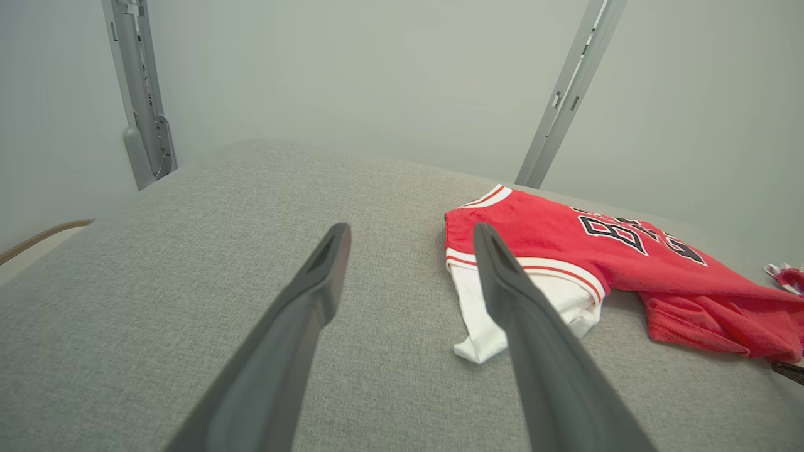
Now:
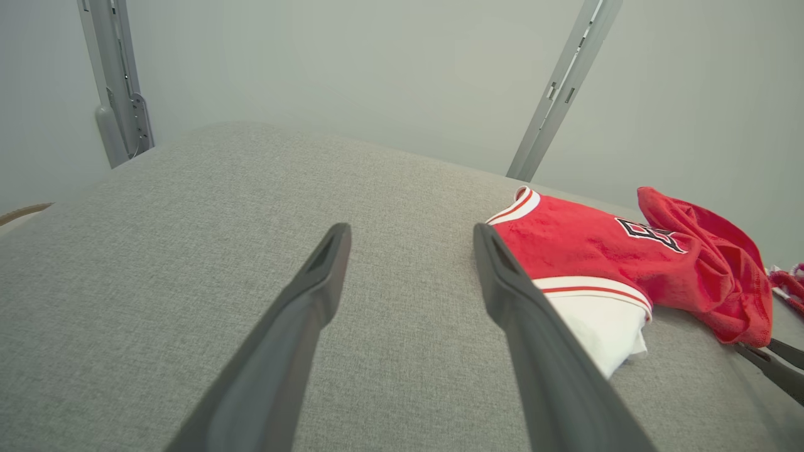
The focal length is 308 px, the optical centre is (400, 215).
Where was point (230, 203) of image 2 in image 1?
[259, 214]
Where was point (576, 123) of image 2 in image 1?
[583, 129]
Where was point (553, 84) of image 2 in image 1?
[557, 93]
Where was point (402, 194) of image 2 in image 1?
[415, 202]
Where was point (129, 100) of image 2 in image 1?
[153, 122]
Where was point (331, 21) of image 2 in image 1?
[343, 41]
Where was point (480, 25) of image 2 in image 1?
[485, 39]
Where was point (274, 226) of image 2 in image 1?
[299, 234]
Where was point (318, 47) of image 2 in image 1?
[330, 66]
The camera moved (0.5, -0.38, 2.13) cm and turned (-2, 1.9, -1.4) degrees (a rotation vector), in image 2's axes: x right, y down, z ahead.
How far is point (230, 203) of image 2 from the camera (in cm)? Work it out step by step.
Same point in image 1: (259, 214)
Lens distortion: small
With the camera's turn undone = (259, 214) rotated by (2, -1.9, 1.4) degrees = (247, 200)
Parallax in x = 247 - 230 = 17 px
Pixels from centre = 247 - 400 = -153 px
Depth = (focal length * move right - pixels from centre * move ahead) / parallax = (308 * 0.5 - (-153) * 2.13) / 17 = (154 - (-325.89)) / 17 = 479.89 / 17 = 28.2 cm
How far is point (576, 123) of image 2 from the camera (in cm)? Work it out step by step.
Same point in image 1: (583, 129)
Lens distortion: small
With the camera's turn undone = (583, 129) rotated by (2, -1.9, 1.4) degrees = (573, 123)
Parallax in x = 573 - 576 = -3 px, too small to triangulate
Depth: about 74.6 cm
